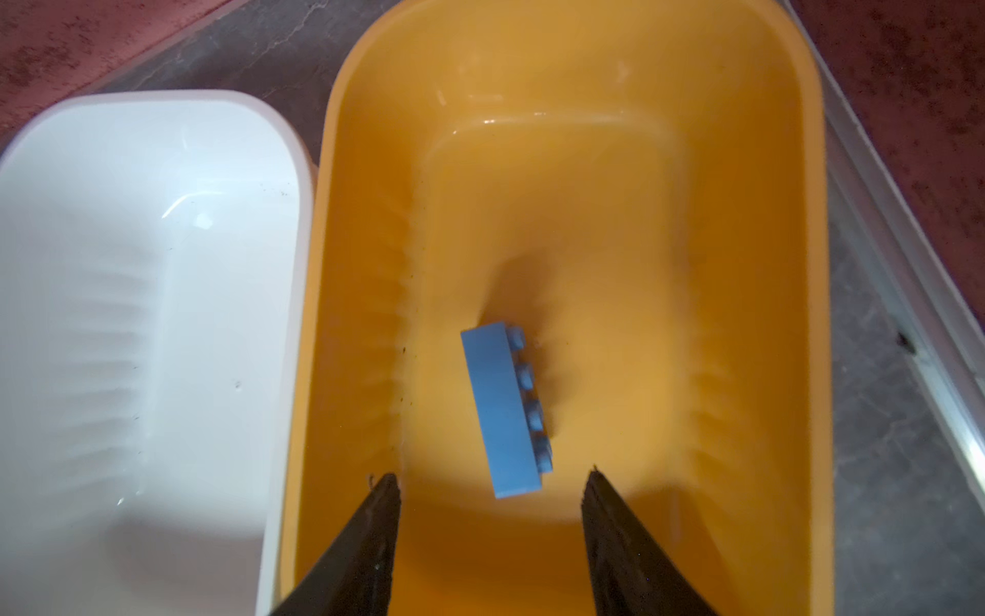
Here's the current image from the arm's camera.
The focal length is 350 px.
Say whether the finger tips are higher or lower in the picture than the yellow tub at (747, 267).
lower

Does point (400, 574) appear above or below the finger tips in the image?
below

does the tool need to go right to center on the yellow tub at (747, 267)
yes

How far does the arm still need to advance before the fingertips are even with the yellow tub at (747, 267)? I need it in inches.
approx. 2 in

